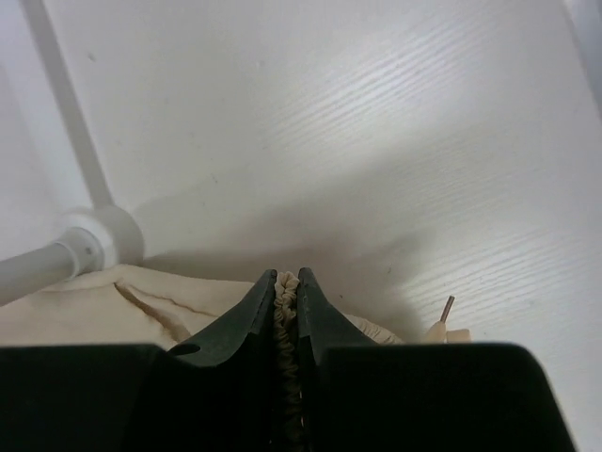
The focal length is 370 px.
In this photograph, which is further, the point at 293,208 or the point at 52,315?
the point at 52,315

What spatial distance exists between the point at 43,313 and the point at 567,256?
378 millimetres

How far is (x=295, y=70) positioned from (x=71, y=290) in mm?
228

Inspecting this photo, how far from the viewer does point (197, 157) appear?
0.25 meters

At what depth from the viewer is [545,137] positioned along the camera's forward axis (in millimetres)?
211

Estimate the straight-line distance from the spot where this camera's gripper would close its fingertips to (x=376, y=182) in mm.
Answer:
111

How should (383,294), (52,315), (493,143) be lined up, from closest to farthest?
(493,143) < (383,294) < (52,315)

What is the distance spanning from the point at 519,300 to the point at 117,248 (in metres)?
0.27

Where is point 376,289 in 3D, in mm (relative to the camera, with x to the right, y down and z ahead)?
(50, 41, 250)

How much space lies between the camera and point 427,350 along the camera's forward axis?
1.31 inches

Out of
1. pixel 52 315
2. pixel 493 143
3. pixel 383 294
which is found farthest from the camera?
pixel 52 315

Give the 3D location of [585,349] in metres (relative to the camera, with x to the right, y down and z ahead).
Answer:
(0.180, 0.077, 0.235)

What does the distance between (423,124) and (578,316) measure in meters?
0.15

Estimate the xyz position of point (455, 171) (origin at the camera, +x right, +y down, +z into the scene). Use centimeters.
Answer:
(9.3, -3.4, 22.4)

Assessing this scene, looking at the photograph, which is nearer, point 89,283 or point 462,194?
point 462,194

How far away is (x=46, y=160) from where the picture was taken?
9.95 inches

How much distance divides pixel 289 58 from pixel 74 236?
0.18m

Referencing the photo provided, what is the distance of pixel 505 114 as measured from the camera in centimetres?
21.3

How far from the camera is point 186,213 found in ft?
0.86

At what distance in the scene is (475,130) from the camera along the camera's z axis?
0.713ft

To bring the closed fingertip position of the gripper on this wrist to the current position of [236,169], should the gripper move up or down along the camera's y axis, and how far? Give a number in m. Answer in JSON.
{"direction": "up", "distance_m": 0.058}

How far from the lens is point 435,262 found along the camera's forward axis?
239mm

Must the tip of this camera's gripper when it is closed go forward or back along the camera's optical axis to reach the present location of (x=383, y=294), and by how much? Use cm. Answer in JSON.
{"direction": "forward", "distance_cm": 10.1}

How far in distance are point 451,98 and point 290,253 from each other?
139 mm

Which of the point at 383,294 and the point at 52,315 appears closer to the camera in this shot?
the point at 383,294

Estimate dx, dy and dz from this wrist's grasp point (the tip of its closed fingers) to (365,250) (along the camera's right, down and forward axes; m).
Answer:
(0.046, -0.005, 0.096)

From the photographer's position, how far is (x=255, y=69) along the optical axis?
23.3 cm
